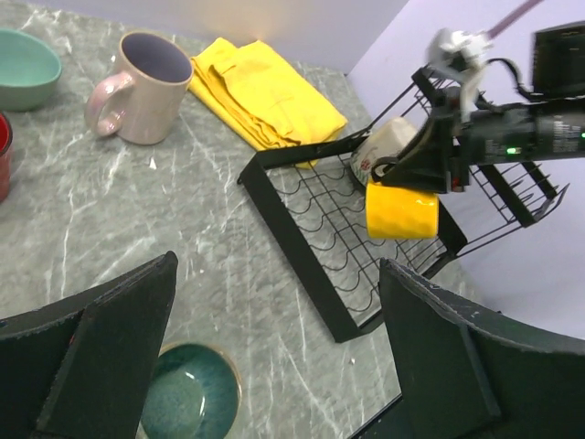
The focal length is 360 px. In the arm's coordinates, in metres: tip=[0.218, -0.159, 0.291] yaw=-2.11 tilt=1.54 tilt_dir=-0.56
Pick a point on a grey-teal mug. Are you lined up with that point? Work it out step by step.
Grey-teal mug: at (187, 394)
Spot straight below the gripper: (127, 390)
Gap right in the image ≈ 0.056 m
Gap up in the image ≈ 0.001 m
Image right, in the arm's axes = (cos(yaw), sin(yaw)) = (cos(-2.11), sin(-2.11)) = (-0.513, -0.858)
Image up, in the arm's axes = (-sin(yaw), cos(yaw)) = (0.858, -0.513)
Move = gap right * image right + gap up * image up = 0.056 * (-0.513, -0.858) + 0.001 * (0.858, -0.513) = (-0.028, -0.049) m
Goal = tip + move = (0.218, -0.159) + (-0.028, -0.049) = (0.190, -0.208) m
Distance to move = sqrt((-0.028)^2 + (-0.049)^2) = 0.056 m
Lined up (within 0.02 m)? 0.056 >= 0.02, so no
